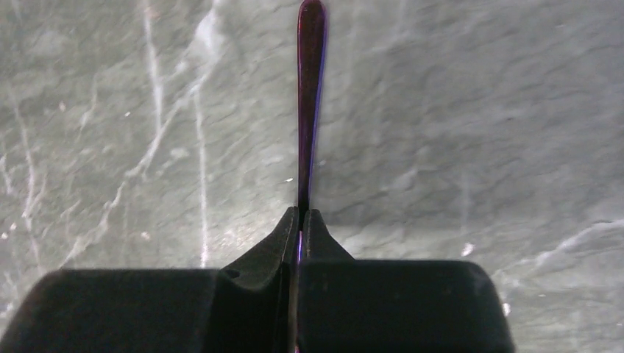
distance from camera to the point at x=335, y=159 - 0.14 m
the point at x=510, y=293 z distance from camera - 0.15 m
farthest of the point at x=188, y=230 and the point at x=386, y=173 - The point at x=188, y=230
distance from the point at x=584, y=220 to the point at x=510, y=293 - 0.05 m
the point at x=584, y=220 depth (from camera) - 0.14 m
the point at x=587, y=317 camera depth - 0.15 m
